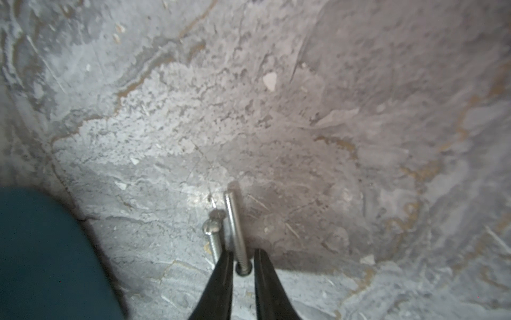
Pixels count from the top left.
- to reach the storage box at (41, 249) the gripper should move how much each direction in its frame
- left 10.8cm; up 0.5cm; forward 0.1cm
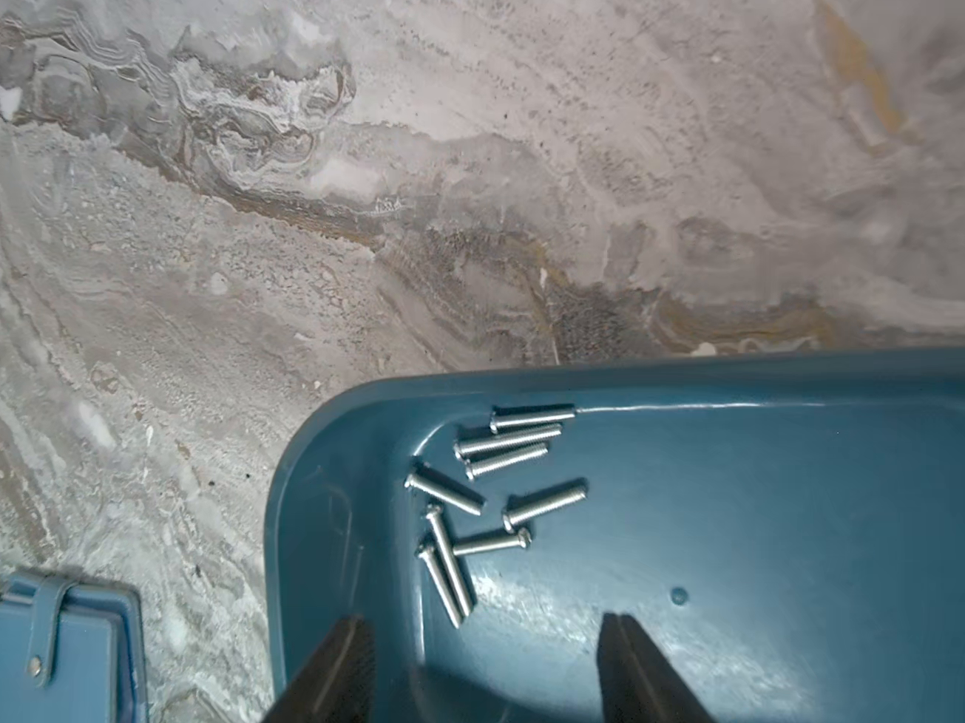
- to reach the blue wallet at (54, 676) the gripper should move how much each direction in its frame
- left 24.3cm; down 18.2cm; forward 10.8cm
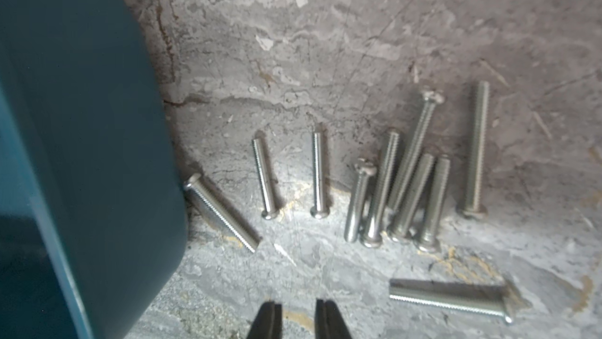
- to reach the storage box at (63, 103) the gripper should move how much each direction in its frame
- left 7.0cm; up 5.5cm; forward 2.3cm
